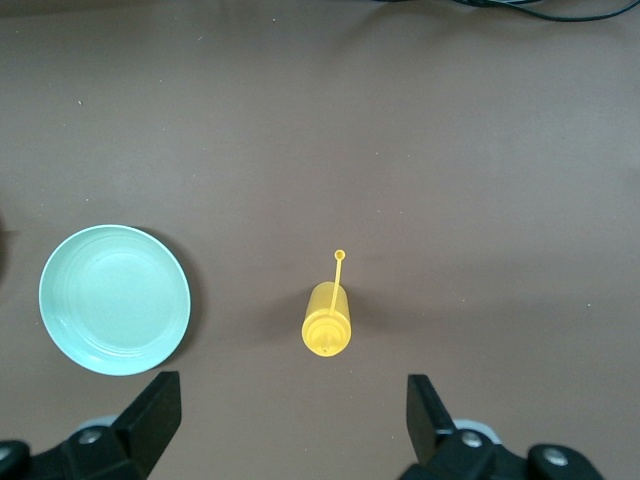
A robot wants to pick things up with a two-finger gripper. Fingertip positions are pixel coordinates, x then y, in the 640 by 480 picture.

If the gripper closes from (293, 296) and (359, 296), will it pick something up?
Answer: No

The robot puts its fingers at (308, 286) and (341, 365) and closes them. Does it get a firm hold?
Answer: Yes

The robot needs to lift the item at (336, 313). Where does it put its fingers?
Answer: [[293, 323], [359, 327]]

